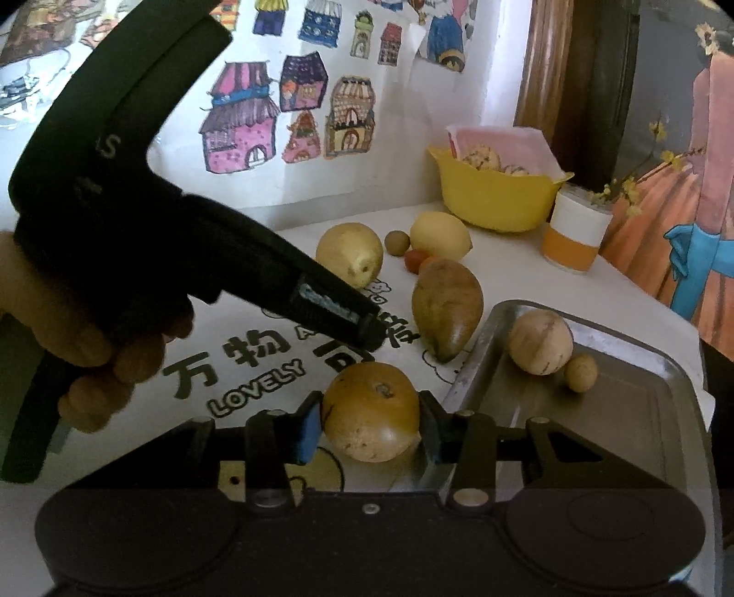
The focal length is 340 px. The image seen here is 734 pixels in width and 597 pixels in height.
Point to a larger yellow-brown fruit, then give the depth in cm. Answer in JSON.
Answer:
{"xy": [372, 411], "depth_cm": 11.2}

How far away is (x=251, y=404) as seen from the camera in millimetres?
175

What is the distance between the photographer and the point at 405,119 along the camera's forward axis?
411mm

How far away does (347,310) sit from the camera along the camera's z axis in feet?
0.34

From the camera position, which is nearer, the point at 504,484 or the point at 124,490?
the point at 124,490

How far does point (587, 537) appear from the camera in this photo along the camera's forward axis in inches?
1.54

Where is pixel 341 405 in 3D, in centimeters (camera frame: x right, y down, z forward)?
(-0.9, 3.0, 11.5)

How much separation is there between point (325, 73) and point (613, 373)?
0.39 meters

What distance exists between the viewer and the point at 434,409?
11.1 cm

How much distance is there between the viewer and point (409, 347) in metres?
0.23

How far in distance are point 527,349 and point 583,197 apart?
0.28 m

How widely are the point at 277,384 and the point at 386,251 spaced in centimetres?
21.1

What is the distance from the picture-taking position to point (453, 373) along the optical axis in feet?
0.71

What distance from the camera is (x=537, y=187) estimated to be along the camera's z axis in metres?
0.37

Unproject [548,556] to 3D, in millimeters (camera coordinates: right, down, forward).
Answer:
(27, 36, 37)

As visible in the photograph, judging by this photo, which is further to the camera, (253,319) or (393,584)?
(253,319)

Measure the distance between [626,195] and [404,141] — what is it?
299mm

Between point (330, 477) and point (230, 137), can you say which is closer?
point (330, 477)
